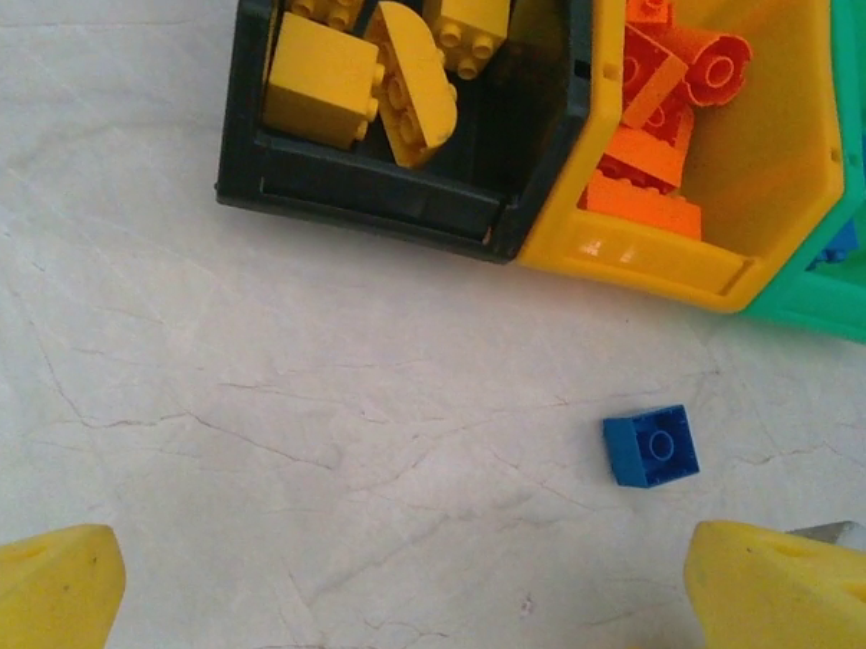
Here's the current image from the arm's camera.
[request] After a horizontal flip of the picture, would the yellow lego at column 468, row 23 sit further to the left or right than the blue lego at column 651, row 445?
[reply] Right.
[request] Does the orange-yellow container at column 761, row 170 come before or after the image centre in a left-to-right scan?
[reply] After.
[request] Should a gripper that must stay clear of the blue lego at column 651, row 445 avoid moving left from the yellow lego at column 468, row 23, as seen by the camera?
[reply] No.
[request] If you cut the photo in half but wanted to keep the part of the orange-yellow container at column 761, row 170, which half would you keep, left or right?
[reply] Right.
